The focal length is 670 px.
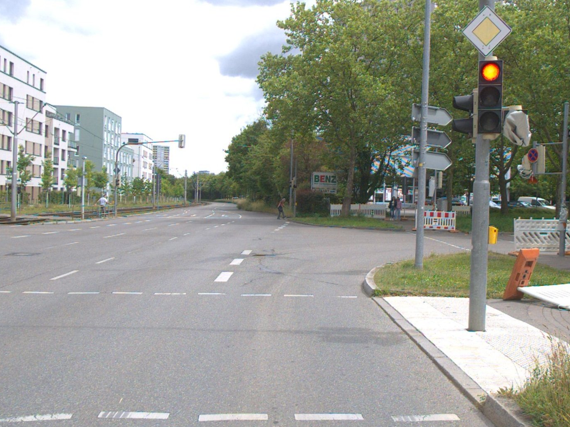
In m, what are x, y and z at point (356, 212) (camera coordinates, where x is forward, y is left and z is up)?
(49.34, -5.30, 0.11)

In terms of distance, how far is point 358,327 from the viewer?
8.35 meters

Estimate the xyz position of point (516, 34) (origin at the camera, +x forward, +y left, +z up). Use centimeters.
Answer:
(759, -264, 195)

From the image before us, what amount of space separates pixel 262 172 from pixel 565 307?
197 ft

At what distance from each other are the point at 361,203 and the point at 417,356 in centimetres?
4269

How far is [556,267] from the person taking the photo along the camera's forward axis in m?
15.9

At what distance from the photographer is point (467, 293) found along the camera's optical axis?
1098 centimetres

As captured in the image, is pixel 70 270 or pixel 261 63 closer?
pixel 70 270

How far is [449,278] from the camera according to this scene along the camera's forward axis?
12.3m

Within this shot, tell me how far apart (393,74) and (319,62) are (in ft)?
19.5

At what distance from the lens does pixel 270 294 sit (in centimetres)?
1113

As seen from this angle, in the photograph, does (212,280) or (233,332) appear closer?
(233,332)

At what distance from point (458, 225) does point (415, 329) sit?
31.7 meters

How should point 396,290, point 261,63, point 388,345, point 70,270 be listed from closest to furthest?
point 388,345
point 396,290
point 70,270
point 261,63

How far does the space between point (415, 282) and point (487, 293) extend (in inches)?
49.6

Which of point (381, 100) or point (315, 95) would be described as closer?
point (381, 100)

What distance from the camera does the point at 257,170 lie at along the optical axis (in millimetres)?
70675

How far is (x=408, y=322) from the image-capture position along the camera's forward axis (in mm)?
8472

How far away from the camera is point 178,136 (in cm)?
5306

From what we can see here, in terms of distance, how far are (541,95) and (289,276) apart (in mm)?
29339

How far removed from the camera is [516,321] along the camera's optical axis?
338 inches

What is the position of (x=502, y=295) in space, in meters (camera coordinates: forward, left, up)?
(10.98, -3.57, -1.29)

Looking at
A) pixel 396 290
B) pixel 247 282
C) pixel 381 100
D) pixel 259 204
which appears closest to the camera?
pixel 396 290
